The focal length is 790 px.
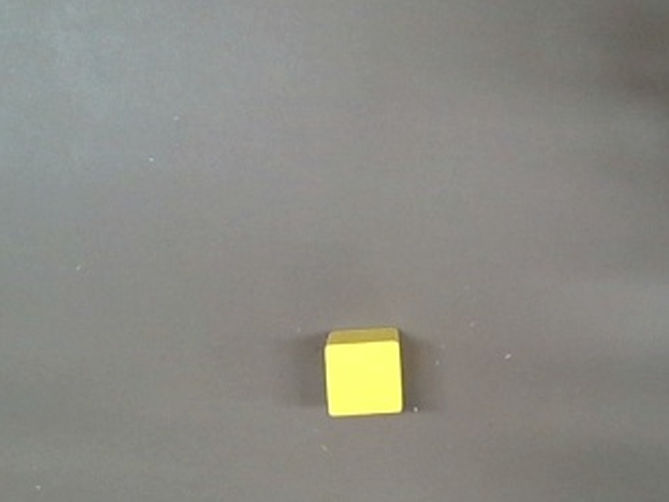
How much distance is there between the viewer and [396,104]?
55.2 centimetres

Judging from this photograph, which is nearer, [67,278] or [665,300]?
[665,300]

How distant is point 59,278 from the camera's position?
1.922ft

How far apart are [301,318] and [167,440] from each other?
5.39 inches

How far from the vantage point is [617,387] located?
1.830 feet

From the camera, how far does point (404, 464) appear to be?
0.578m

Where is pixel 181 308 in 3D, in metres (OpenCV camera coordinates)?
(-0.111, 0.042, 0.580)

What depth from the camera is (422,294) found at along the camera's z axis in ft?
1.849

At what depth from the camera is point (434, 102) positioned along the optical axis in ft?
1.802

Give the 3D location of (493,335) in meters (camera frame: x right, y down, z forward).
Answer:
(0.116, 0.061, 0.562)

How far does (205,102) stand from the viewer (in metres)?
0.563

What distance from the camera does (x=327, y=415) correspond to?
0.579m

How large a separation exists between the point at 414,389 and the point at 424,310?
0.059 m

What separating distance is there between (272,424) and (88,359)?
0.144 metres

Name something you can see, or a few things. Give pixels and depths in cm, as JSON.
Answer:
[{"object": "yellow block", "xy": [365, 371], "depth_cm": 52.1}]

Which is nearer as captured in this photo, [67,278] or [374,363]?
[374,363]
